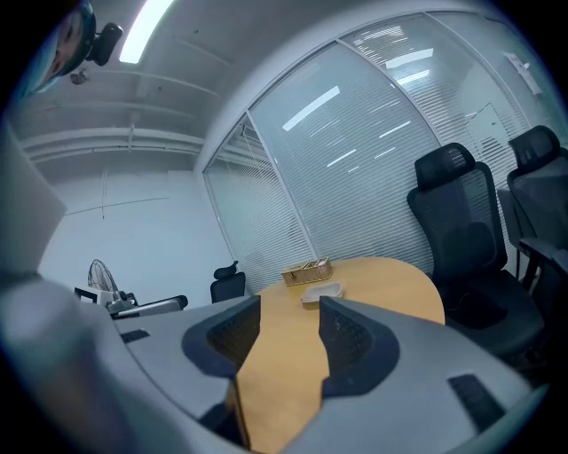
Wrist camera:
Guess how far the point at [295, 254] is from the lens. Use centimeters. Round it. Estimated at 117 centimeters.
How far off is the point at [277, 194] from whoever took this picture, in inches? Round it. About 45 inches.
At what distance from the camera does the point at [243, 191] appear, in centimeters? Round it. 138 centimeters from the camera.
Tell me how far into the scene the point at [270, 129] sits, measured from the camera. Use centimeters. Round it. 106 centimeters or so.
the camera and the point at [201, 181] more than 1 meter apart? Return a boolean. true
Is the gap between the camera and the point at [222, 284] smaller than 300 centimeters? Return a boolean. true
